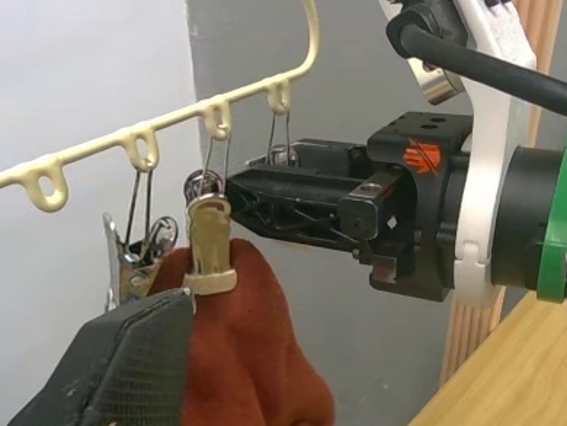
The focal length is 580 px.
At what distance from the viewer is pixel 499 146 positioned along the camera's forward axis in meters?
0.171

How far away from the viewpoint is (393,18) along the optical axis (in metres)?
0.152

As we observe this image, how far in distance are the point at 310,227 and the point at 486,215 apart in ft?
0.208

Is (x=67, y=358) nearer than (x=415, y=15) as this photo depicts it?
Yes

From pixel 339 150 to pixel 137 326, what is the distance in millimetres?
145

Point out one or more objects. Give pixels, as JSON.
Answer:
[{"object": "rust-red sock", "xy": [258, 377]}]

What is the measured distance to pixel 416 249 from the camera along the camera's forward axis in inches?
7.60

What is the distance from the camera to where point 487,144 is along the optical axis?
0.173 m

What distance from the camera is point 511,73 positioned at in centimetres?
12.1

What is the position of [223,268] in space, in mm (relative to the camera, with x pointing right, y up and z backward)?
(-23, -22, -230)

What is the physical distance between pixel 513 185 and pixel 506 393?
0.978ft

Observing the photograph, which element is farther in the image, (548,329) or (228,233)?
(548,329)

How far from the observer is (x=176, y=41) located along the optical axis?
3.187 feet

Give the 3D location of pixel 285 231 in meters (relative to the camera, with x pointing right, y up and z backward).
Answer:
(0.001, -0.007, -0.217)

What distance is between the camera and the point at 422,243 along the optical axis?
191 mm

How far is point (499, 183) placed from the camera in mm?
173

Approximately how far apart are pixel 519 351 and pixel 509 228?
12.92 inches

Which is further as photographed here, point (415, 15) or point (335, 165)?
point (335, 165)
